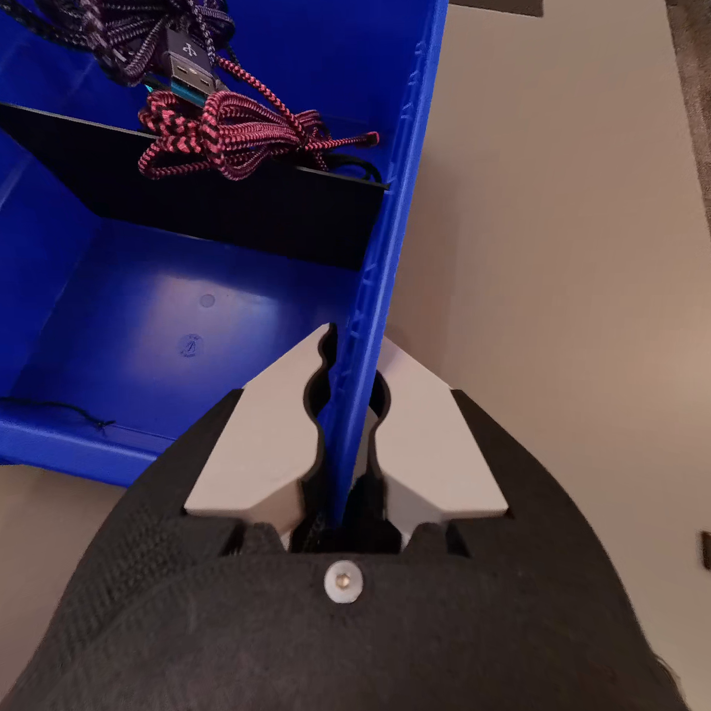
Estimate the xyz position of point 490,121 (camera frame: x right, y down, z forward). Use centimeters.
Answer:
(10.9, -19.0, 26.8)

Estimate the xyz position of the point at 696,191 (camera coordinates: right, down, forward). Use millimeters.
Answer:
(261, -126, 256)

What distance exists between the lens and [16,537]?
0.166m

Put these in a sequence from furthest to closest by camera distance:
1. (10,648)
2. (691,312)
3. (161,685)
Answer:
1. (691,312)
2. (10,648)
3. (161,685)

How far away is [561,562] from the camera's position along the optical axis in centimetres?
5.6

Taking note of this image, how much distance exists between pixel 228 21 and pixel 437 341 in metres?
0.192

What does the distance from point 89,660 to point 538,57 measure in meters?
0.440

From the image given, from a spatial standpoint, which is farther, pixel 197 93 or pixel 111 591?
pixel 197 93

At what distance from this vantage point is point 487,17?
0.305 m

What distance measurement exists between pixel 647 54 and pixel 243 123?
388 mm

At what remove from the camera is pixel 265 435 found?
0.258 ft

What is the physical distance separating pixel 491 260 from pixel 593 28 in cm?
27.7

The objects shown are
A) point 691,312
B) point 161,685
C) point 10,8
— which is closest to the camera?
point 161,685

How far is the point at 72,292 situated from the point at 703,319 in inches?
16.34

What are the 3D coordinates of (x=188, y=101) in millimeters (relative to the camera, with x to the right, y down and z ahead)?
(-71, -108, 137)

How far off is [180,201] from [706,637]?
0.365 m

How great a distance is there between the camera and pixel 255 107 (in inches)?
5.76

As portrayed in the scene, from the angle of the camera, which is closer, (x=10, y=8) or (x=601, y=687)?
(x=601, y=687)

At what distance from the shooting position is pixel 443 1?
145mm

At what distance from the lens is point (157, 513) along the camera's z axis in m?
0.061

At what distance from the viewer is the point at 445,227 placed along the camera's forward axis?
0.237 metres

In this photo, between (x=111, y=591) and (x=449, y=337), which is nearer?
(x=111, y=591)

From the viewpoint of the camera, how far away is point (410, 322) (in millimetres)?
214
